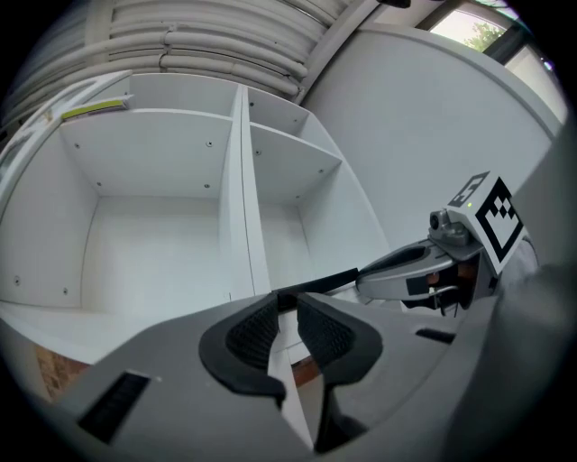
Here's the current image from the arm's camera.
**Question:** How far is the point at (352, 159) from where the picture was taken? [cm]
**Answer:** 67.8cm

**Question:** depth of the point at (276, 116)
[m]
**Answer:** 0.442m

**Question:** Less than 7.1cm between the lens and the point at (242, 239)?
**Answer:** no

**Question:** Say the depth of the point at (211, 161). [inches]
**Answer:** 10.2in

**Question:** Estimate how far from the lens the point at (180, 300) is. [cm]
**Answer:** 24.3cm

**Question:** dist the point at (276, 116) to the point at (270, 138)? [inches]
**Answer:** 12.8in

